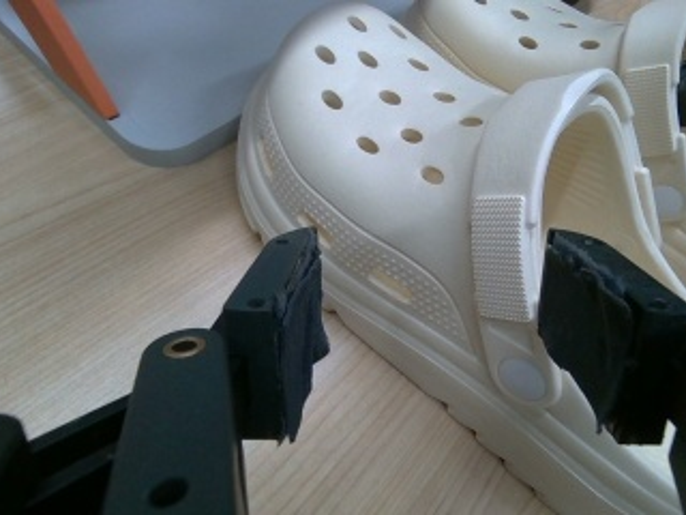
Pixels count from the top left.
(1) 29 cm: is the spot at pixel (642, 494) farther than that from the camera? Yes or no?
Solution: No.
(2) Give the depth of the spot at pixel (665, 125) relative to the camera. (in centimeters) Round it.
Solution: 17 cm.
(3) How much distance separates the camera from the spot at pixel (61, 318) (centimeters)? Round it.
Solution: 18 cm.
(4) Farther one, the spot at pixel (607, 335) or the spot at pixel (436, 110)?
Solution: The spot at pixel (436, 110).
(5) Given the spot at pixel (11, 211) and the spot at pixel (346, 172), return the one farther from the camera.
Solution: The spot at pixel (11, 211).
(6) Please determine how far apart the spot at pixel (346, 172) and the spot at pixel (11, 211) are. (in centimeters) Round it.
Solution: 14 cm.
